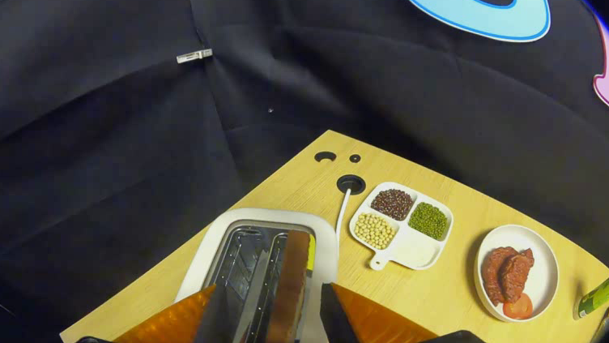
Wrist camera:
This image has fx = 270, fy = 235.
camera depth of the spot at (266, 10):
56.3 centimetres.
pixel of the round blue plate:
Not visible.
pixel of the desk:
(309, 195)
